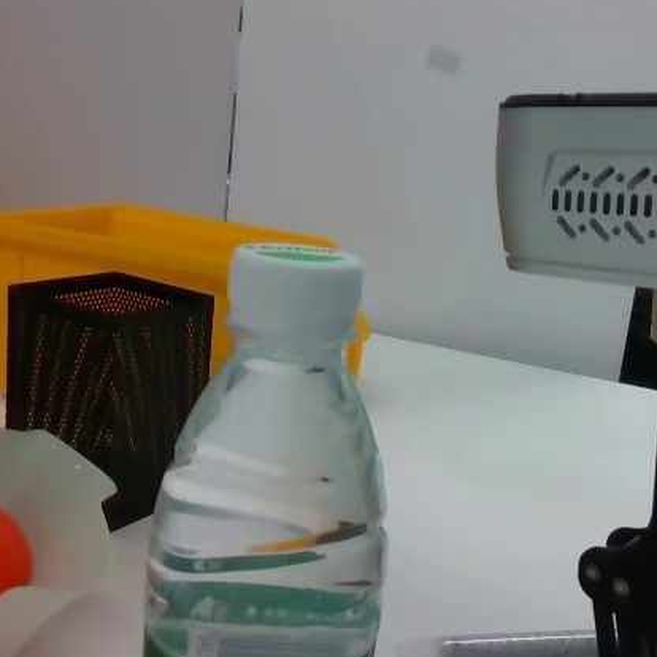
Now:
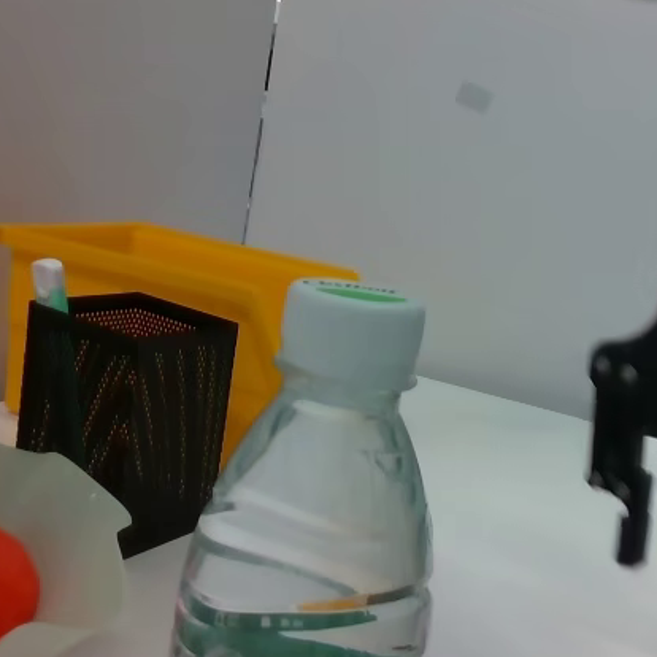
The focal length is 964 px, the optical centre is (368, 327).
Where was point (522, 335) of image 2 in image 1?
[504, 295]
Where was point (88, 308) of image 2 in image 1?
[66, 290]
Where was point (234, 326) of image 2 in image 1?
[209, 298]
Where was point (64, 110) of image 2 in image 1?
[35, 96]
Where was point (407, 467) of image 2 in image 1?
[353, 414]
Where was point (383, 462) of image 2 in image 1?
[330, 411]
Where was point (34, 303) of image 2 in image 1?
[13, 288]
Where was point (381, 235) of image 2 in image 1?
[360, 204]
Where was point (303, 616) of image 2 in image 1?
[255, 558]
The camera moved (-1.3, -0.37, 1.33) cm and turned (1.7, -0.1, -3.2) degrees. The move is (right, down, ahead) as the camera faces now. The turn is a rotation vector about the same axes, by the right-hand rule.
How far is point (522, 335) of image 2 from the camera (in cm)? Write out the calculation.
In image 1: (504, 295)
Lens distortion: small
With the camera's turn undone = (504, 295) rotated by (-1.7, 0.1, 3.2) degrees = (506, 331)
Disparity in x = 506 − 522 = -16 px
Pixels from centre = 506 − 368 = 138 px
Depth = (focal length × move right − pixels from centre × move ahead) ÷ disparity = (964 × (-1.3) − 138 × 1.33) ÷ (-16) = (-1253.2 − 183.54) ÷ (-16) = -1436.74 ÷ (-16) = 89.8 cm
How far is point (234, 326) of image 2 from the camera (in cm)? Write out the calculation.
In image 1: (209, 298)
Lens distortion: small
With the camera's turn undone = (209, 298) rotated by (-1.7, 0.1, 3.2) degrees = (212, 318)
Disparity in x = 212 − 234 = -22 px
Pixels from centre = 212 − 368 = -156 px
Depth = (focal length × move right − pixels from centre × move ahead) ÷ disparity = (964 × (-1.3) − (-156) × 1.33) ÷ (-22) = (-1253.2 − (-207.48)) ÷ (-22) = -1045.72 ÷ (-22) = 47.5 cm
